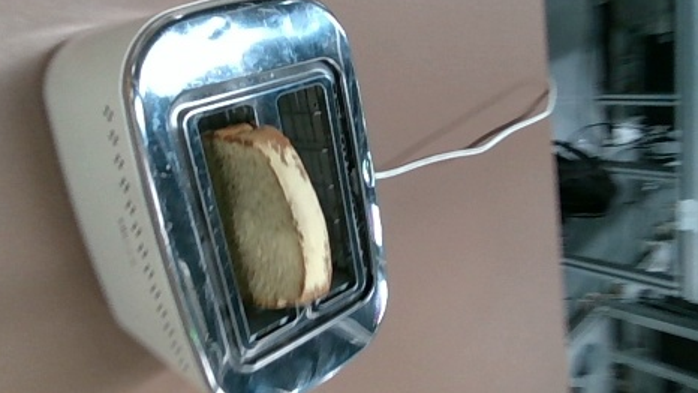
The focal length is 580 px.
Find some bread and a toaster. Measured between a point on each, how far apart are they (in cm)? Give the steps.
Bread: pixel (267, 216), depth ≈ 31.6 cm
Toaster: pixel (175, 195), depth ≈ 30.4 cm
Difference across the image ≈ 4.8 cm
Depth difference = 31.6 − 30.4 = 1.2 cm
Distance = √(difference across the image² + depth difference²) = √(4.8² + 1.2²) = 4.9 cm
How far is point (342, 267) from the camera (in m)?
0.407
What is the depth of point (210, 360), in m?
0.332
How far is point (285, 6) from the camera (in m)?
0.330
